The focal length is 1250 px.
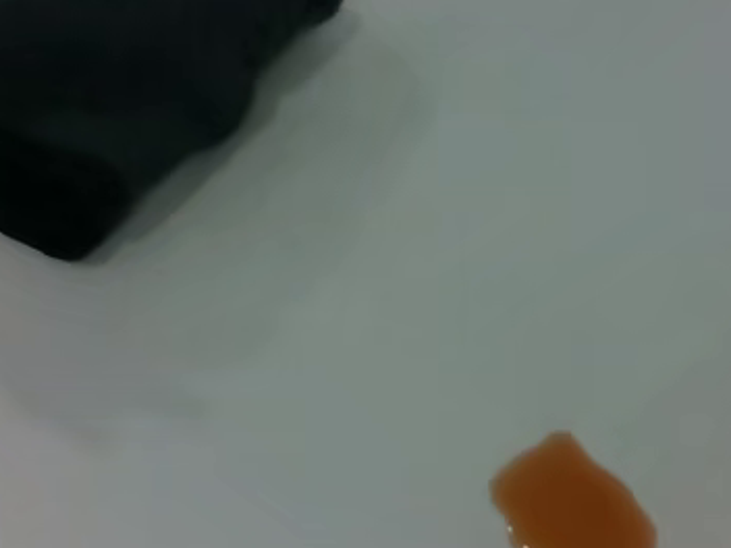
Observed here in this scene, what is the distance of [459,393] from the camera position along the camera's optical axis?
10.55 inches

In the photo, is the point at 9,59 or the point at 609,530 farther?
the point at 9,59

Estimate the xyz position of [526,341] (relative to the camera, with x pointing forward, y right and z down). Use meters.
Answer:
(0.272, 0.035, 0.015)

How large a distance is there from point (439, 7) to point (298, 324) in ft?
0.317

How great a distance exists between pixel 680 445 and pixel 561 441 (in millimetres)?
24

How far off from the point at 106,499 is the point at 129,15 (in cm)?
11.0

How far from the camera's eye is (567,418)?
262mm

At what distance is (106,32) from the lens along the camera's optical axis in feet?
0.970

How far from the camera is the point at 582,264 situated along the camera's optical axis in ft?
0.921

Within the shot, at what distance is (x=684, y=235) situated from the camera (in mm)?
282

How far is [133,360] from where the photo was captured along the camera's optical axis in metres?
0.280

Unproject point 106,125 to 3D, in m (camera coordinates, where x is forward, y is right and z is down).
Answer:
(0.294, -0.058, -0.034)

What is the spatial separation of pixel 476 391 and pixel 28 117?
122 millimetres

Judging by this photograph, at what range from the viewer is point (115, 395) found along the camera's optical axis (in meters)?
0.276

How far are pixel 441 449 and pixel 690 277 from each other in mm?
69

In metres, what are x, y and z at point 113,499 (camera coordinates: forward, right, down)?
(0.265, -0.052, 0.047)

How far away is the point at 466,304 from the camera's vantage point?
0.279 metres

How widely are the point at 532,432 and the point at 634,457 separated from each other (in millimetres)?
22

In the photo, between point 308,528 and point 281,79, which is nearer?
point 308,528

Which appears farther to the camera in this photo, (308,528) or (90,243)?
(90,243)

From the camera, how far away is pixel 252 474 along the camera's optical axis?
0.866 feet
